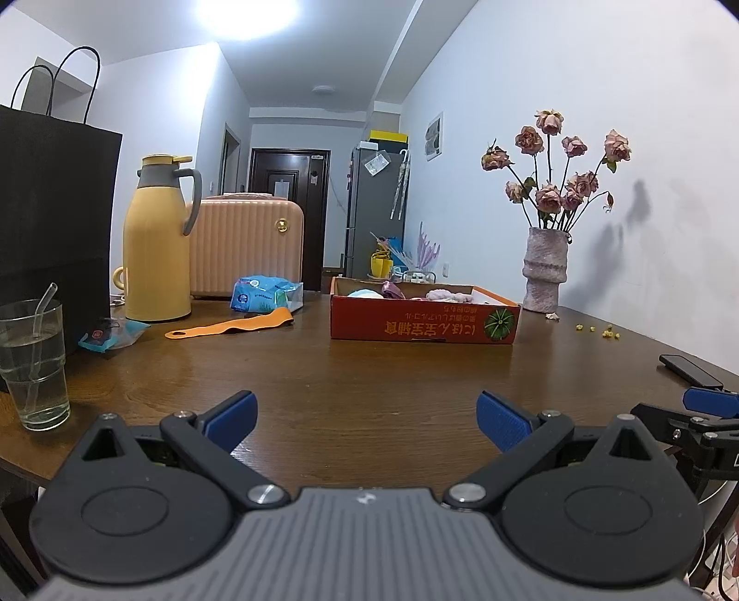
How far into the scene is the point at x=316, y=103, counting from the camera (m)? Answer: Around 3.983 m.
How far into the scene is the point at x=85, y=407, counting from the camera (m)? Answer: Around 0.243 m.
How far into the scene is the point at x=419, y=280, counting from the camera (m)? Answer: Around 2.242 m.
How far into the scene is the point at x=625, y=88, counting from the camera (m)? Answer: Around 0.641 m.
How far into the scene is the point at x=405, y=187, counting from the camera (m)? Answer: Around 3.211 m.
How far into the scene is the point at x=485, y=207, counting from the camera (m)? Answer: Around 1.676 m.
